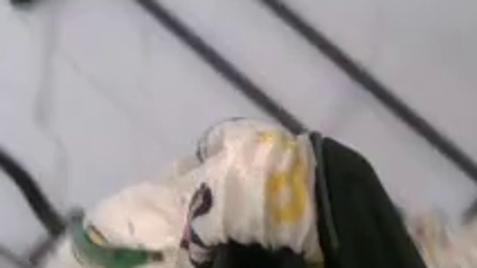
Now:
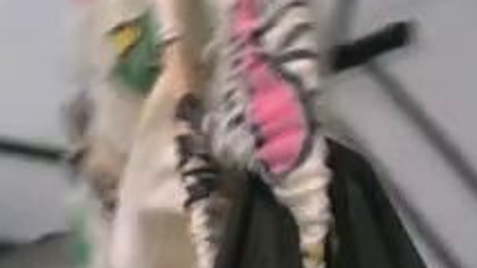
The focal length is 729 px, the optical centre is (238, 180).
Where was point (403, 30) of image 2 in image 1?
out of view
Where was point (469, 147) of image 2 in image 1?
out of view
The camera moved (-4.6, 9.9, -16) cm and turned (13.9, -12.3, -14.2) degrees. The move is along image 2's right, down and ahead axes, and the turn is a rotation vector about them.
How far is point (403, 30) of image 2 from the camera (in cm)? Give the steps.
Match in image 1: out of view, so can't triangulate
Depth ≈ 141.1 cm
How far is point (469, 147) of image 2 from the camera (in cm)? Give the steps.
Match in image 1: out of view, so can't triangulate
Depth ≈ 131.0 cm
